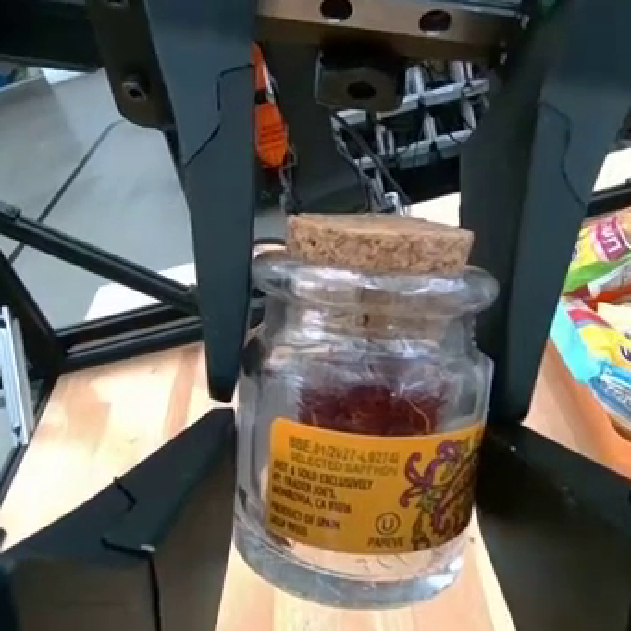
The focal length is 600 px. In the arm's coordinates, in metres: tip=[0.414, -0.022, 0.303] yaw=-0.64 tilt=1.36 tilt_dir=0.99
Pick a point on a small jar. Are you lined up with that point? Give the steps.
Small jar: pixel (367, 371)
Where the gripper would land if lowered straight down: (350, 434)
Gap right in the image ≈ 0.006 m
Gap up in the image ≈ -0.012 m (as if seen from straight overhead; perspective puts the point's pixel above the landing spot)
Image right, in the arm's axes = (cos(yaw), sin(yaw)) = (cos(-0.64), sin(-0.64)) = (0.802, -0.597)
Image up, in the arm's axes = (-sin(yaw), cos(yaw)) = (0.597, 0.802)
Move = gap right * image right + gap up * image up = 0.006 * (0.802, -0.597) + (-0.012) * (0.597, 0.802) = (-0.002, -0.013) m
Target = tip + move = (0.414, -0.022) + (-0.002, -0.013) = (0.412, -0.035) m
Distance to move = sqrt((-0.002)^2 + (-0.013)^2) = 0.013 m
Lined up (within 0.02 m)? 0.013 < 0.02, so yes
